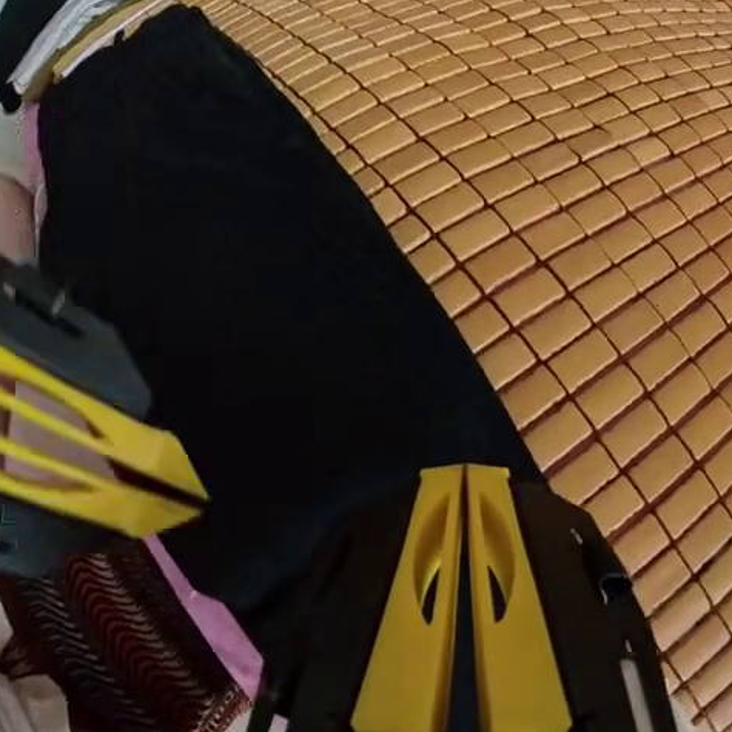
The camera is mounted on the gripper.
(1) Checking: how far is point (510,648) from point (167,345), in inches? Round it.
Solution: 11 in
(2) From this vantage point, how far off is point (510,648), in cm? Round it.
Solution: 6 cm
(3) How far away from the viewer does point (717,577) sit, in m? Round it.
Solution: 0.18 m
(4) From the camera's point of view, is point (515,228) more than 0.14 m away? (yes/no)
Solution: yes
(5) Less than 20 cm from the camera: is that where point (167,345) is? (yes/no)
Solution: no
